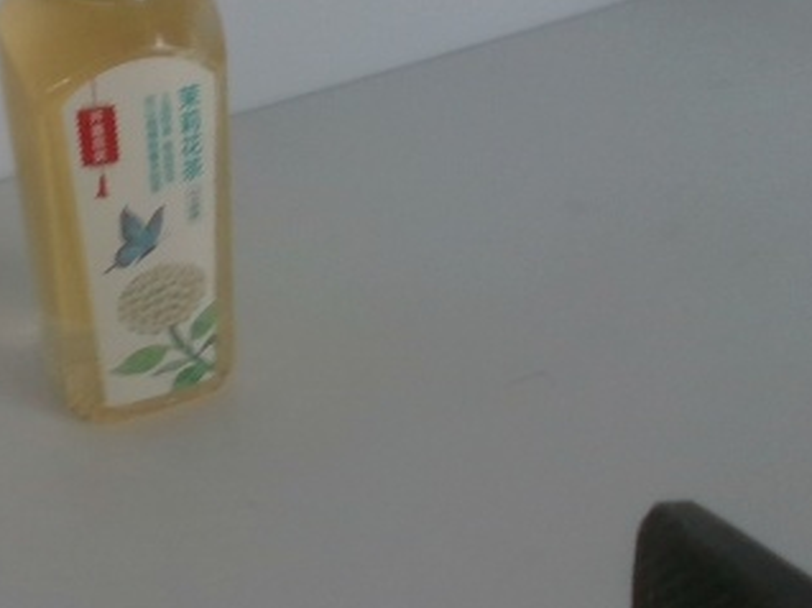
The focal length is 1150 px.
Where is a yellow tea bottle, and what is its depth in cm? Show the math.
Location: (108, 14)
Edge pixels: (13, 141), (225, 110)
Span in pixels = sqrt((225 - 13)^2 + (141 - 110)^2) = 214 px
Actual span: about 6.0 cm
Depth = focal length * actual span / span in pixels = 1150 * 6.0 / 214 = 32.2 cm
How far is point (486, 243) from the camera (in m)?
0.454
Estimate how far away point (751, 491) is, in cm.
35.3
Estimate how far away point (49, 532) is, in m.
0.346
